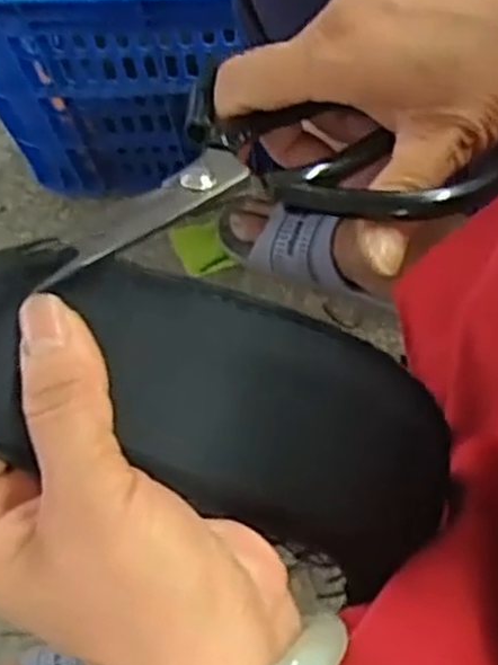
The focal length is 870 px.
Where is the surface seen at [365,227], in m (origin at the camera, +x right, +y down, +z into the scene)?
(0.038, -0.034, 0.280)

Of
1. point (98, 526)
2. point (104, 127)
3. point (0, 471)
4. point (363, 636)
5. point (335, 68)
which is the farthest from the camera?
point (104, 127)

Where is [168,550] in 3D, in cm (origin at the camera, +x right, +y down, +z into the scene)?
(-2.0, 5.5, 22.1)

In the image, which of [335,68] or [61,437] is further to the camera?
[335,68]

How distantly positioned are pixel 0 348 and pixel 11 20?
0.44 meters

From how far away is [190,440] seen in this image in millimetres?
253

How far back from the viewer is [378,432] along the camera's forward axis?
29.2cm

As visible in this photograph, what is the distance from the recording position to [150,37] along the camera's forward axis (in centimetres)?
65.9

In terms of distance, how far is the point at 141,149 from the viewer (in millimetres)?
798

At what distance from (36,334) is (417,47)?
148mm

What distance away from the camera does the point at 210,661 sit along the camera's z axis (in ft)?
0.73

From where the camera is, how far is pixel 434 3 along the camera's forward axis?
10.80 inches

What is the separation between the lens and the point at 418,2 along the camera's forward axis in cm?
27.7

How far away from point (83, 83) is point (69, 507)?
1.806 ft

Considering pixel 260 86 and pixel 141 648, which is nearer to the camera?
pixel 141 648

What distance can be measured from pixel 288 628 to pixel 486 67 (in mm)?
183

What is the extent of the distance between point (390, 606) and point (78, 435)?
0.547 feet

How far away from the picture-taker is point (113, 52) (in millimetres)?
673

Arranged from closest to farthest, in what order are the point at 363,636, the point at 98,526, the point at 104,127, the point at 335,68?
the point at 98,526 → the point at 335,68 → the point at 363,636 → the point at 104,127

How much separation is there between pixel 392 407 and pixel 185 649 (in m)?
0.11

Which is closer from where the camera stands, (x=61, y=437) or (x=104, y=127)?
(x=61, y=437)

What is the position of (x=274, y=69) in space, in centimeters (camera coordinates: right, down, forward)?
(0.9, -8.9, 28.9)

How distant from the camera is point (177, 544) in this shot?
0.732ft
